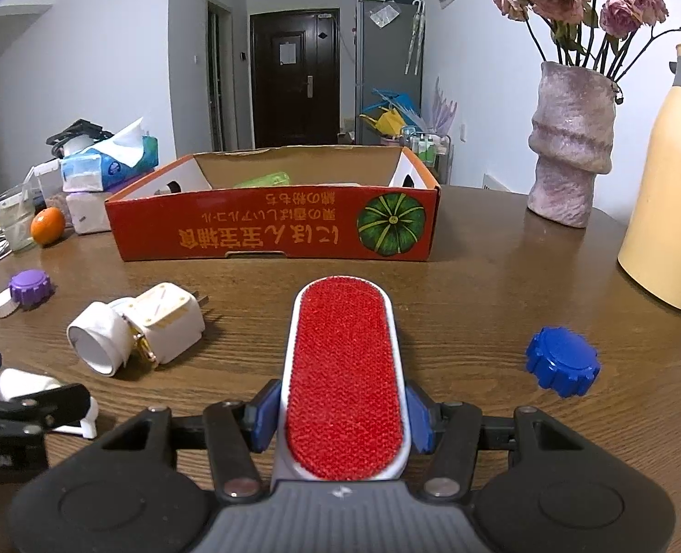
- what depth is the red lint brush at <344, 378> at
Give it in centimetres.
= 12.7
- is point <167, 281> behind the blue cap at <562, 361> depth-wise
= Yes
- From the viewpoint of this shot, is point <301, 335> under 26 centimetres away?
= Yes
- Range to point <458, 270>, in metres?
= 0.299
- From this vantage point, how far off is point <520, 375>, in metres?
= 0.187
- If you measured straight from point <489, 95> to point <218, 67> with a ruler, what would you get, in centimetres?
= 319.1
